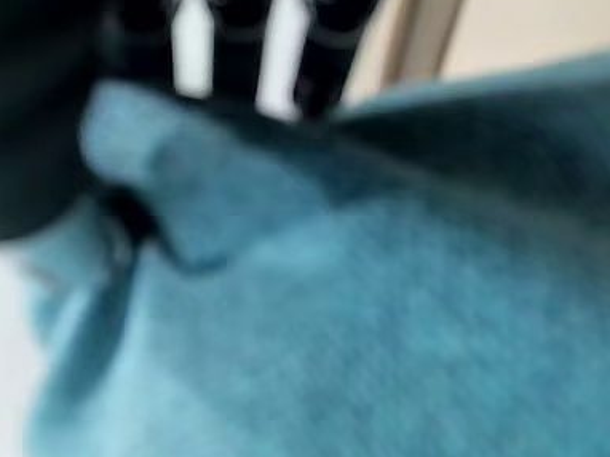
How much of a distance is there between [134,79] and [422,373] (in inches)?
3.07

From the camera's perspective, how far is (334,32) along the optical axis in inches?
3.99

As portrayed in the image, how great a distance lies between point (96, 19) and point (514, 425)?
7.8 cm

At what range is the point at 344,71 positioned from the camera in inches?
4.30

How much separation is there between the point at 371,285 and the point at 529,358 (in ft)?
0.074

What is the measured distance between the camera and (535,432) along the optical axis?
7.6cm

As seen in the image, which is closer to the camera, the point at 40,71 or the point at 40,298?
the point at 40,71

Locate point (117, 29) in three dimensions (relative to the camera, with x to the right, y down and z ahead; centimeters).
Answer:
(-3.6, -3.9, 9.3)

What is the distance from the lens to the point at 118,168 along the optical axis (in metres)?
0.086

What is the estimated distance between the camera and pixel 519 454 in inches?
2.97

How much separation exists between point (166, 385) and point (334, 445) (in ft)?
0.093

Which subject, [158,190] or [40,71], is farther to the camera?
[158,190]

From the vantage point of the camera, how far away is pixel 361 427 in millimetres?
78

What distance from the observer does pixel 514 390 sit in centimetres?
7.8

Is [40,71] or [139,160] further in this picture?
[139,160]

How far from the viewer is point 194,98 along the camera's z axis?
8.9cm

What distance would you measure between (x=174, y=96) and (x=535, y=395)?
0.073m

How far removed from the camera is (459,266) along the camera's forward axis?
82mm

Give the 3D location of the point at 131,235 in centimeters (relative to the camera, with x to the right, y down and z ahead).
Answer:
(-3.5, 0.2, 9.7)

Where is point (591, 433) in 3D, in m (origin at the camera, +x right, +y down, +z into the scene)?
(0.038, 0.028, 0.080)

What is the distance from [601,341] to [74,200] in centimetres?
8.1
